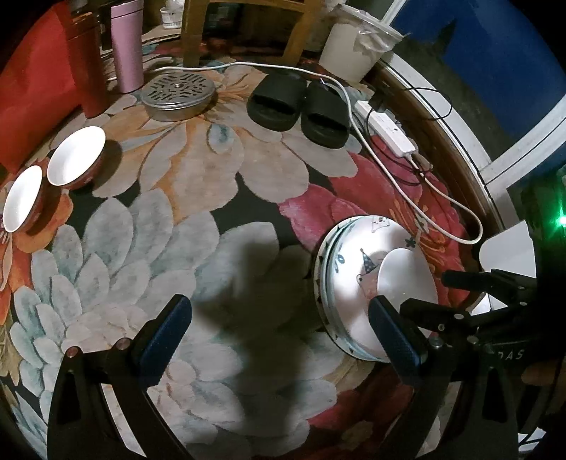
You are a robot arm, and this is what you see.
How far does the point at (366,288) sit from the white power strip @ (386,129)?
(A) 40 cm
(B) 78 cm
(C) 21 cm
(A)

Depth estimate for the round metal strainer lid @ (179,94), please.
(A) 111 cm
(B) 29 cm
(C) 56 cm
(B)

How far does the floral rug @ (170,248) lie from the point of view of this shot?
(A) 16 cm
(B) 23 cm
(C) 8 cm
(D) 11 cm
(B)

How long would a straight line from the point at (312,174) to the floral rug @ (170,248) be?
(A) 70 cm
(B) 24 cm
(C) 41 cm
(B)

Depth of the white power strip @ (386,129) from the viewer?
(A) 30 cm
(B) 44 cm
(B)

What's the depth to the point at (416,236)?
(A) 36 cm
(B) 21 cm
(A)

